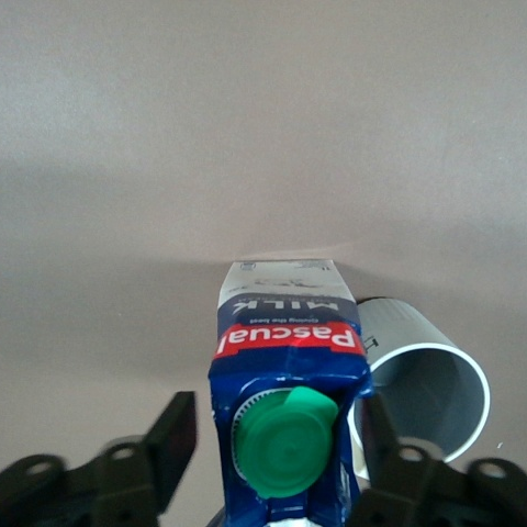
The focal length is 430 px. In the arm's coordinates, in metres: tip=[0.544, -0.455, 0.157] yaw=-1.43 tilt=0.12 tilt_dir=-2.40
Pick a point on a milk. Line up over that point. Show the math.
Milk: at (291, 351)
Spot straight below the gripper: (277, 429)
Gap right in the picture: about 0.006 m
Gap up in the picture: about 0.034 m
Picture right, in the arm's axes = (cos(yaw), sin(yaw)) = (cos(-1.43), sin(-1.43)) = (0.140, -0.990)
Picture up, in the arm's axes = (-sin(yaw), cos(yaw)) = (0.990, 0.140)
Move = gap right * picture right + gap up * picture up = 0.006 * (0.140, -0.990) + 0.034 * (0.990, 0.140) = (0.035, -0.001) m
Target = tip + move = (0.544, -0.455) + (0.035, -0.001) = (0.579, -0.456) m
Length of the move = sqrt(0.035^2 + (-0.001)^2) = 0.035 m
Lined up to begin with (within 0.02 m)? 0.035 >= 0.02, so no
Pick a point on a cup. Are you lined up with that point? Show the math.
Cup: at (427, 396)
Spot straight below the gripper: (277, 429)
Gap right in the picture: about 0.103 m
Gap up in the picture: about -0.052 m (measured in the arm's xy plane; from this camera angle, the point appears above the landing spot)
Picture right, in the arm's axes = (cos(yaw), sin(yaw)) = (cos(-1.43), sin(-1.43)) = (0.140, -0.990)
Picture up, in the arm's axes = (-sin(yaw), cos(yaw)) = (0.990, 0.140)
Move = gap right * picture right + gap up * picture up = 0.103 * (0.140, -0.990) + (-0.052) * (0.990, 0.140) = (-0.037, -0.109) m
Target = tip + move = (0.544, -0.455) + (-0.037, -0.109) = (0.507, -0.564) m
Length of the move = sqrt((-0.037)^2 + (-0.109)^2) = 0.115 m
Lined up (within 0.02 m)? 0.115 >= 0.02, so no
